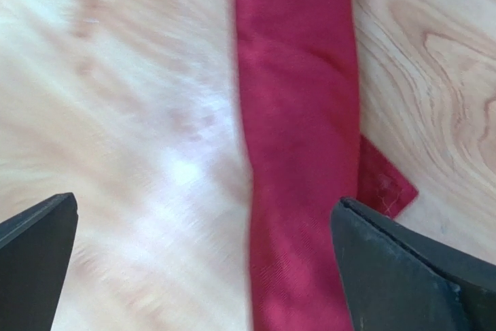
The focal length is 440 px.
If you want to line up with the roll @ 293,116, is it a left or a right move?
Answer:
right
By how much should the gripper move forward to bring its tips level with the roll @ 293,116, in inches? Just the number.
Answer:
2.6
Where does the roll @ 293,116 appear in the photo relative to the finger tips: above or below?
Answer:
above
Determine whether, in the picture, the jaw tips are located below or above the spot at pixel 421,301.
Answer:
above
